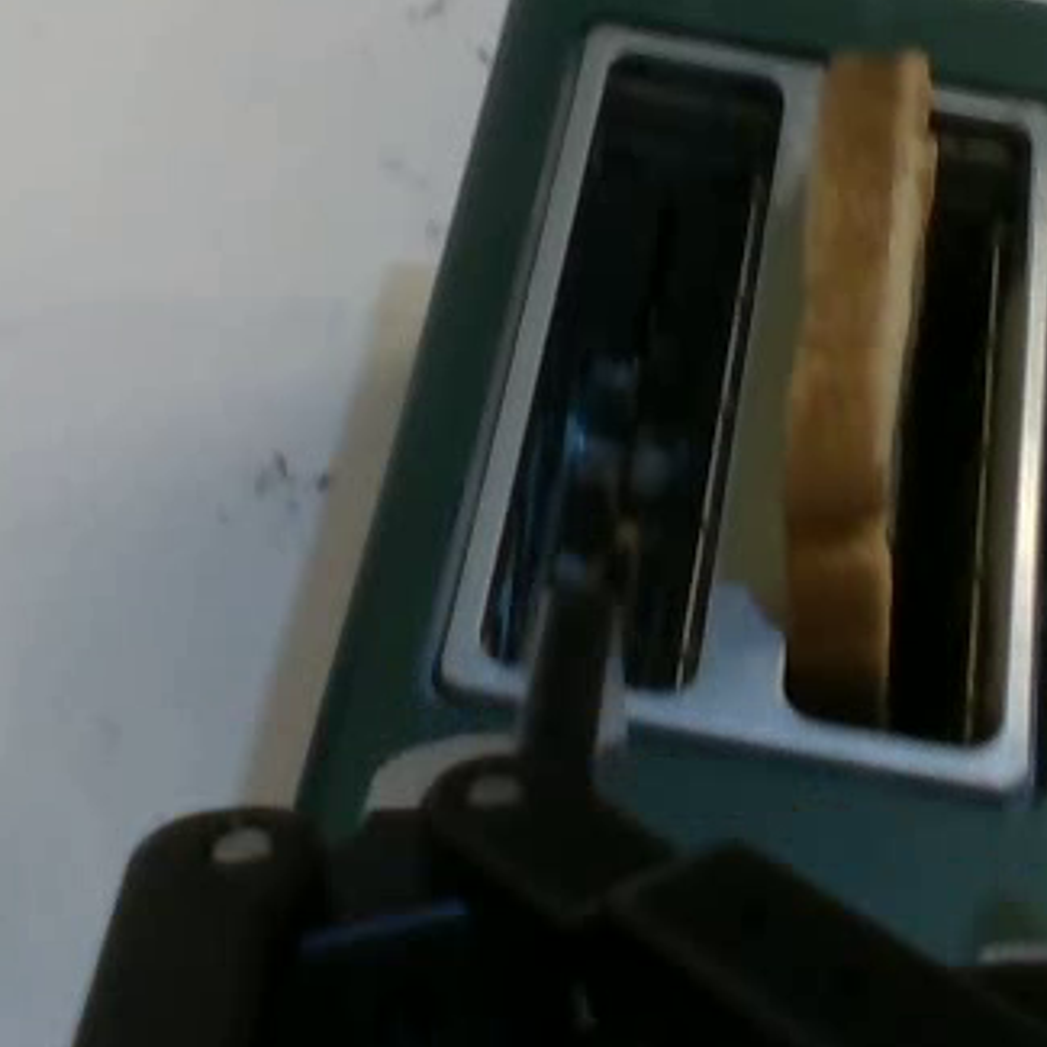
How long is the toast at pixel (871, 159), measured along its longest visible side?
[1] 10 centimeters
[2] 16 centimeters
Answer: 1
